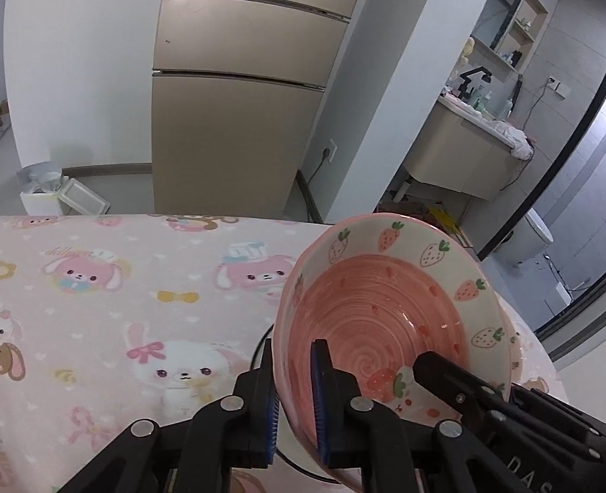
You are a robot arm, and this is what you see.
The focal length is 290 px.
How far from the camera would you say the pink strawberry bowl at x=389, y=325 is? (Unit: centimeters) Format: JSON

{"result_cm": 15.7}

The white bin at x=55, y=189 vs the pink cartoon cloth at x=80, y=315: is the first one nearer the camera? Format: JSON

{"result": false}

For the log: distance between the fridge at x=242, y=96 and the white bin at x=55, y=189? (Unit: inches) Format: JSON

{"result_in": 36.6}

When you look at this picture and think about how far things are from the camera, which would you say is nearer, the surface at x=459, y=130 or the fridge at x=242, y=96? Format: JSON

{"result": "fridge at x=242, y=96"}

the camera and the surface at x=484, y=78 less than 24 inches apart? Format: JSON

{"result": false}

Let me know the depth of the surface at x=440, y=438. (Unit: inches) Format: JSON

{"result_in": 2.3}

